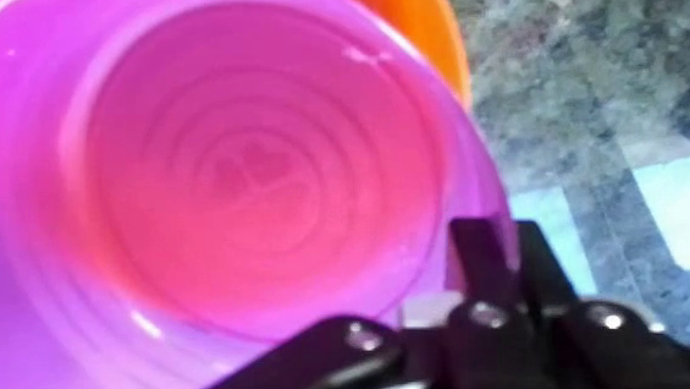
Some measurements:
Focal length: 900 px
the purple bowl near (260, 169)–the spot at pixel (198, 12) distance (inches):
1.5
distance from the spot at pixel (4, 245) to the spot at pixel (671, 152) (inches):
7.1
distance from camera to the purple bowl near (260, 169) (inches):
7.9
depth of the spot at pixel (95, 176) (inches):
7.9
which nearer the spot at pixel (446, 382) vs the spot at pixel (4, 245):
spot at pixel (446, 382)
